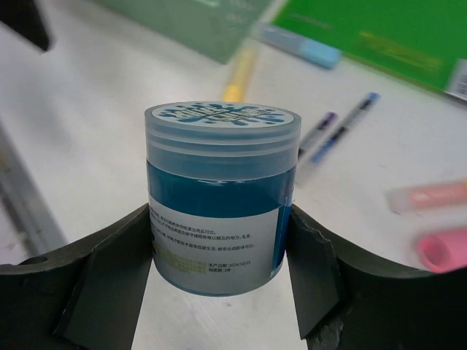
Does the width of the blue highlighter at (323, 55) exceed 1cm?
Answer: Yes.
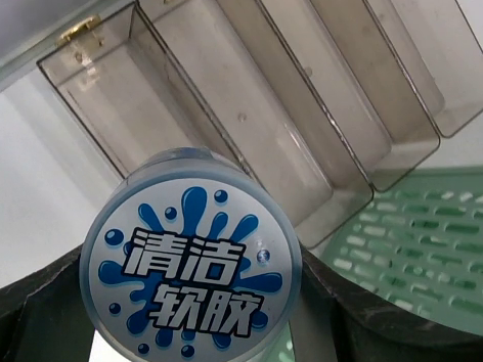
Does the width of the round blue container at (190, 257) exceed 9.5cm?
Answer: No.
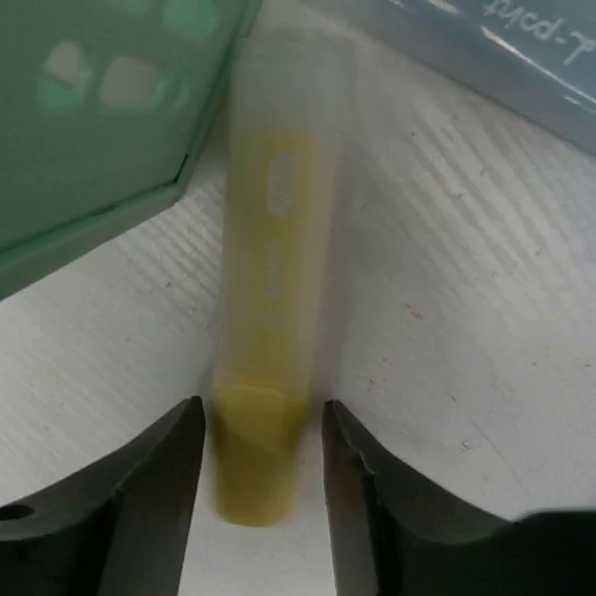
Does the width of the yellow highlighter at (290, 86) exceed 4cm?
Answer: No.
